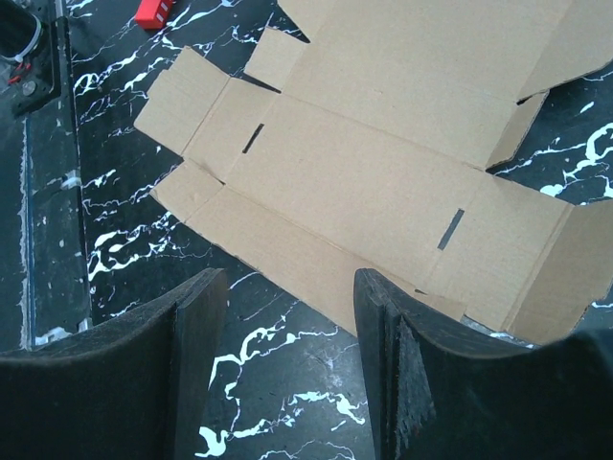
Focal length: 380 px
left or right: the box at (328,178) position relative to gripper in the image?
Right
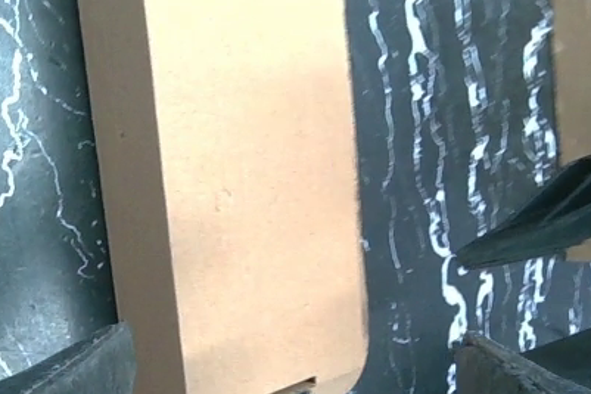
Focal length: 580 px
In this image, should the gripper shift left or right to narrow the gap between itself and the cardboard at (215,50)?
Left
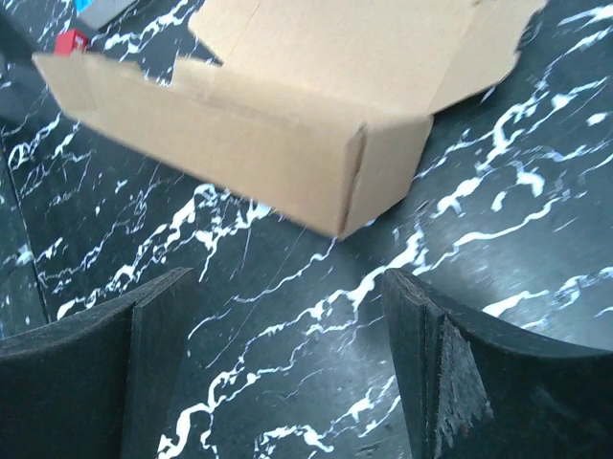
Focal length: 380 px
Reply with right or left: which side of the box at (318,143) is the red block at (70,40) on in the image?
Left
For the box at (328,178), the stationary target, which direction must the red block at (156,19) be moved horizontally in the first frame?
Right
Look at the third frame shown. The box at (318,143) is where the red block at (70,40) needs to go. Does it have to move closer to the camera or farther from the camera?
Closer
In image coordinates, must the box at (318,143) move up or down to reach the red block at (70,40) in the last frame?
Up
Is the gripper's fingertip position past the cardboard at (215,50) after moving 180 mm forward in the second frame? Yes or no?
Yes
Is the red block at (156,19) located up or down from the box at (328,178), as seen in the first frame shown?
Up
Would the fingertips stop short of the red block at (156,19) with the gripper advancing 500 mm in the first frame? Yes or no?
No
